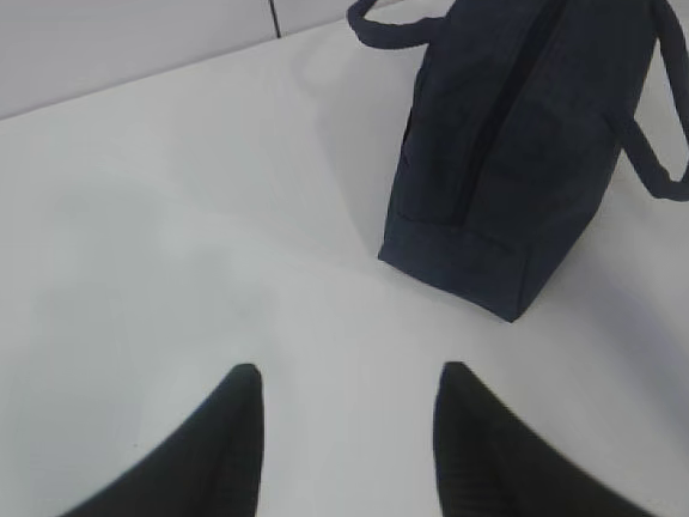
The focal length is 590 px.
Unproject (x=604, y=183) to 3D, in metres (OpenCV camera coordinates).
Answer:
(0.172, -0.050, 0.395)

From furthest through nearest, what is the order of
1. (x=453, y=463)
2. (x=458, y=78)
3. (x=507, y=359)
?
(x=507, y=359) > (x=458, y=78) > (x=453, y=463)

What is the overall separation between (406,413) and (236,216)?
22.4cm

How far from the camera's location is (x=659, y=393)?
1.415 feet

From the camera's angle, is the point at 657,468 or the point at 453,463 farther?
the point at 657,468

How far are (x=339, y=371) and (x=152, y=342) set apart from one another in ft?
0.49

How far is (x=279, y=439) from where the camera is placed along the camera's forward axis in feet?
1.40

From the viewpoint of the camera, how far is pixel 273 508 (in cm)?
40.6

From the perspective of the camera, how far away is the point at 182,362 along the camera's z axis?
459 mm

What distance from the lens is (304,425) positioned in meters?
0.43

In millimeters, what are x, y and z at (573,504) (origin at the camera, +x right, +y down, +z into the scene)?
(27, 29, 72)

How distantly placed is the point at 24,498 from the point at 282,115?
1.250ft

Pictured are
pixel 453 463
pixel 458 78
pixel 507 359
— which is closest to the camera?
pixel 453 463

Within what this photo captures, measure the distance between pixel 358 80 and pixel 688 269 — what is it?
1.104 feet

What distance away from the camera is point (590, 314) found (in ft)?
1.51

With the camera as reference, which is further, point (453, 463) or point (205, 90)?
point (205, 90)

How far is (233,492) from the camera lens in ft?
0.31

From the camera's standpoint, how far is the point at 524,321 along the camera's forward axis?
0.46 metres

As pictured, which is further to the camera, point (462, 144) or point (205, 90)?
point (205, 90)

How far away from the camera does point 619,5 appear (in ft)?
1.08

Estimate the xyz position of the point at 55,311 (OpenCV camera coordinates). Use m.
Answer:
(-0.237, 0.044, 0.484)

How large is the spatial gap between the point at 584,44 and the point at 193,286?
0.34m

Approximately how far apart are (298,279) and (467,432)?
0.40m
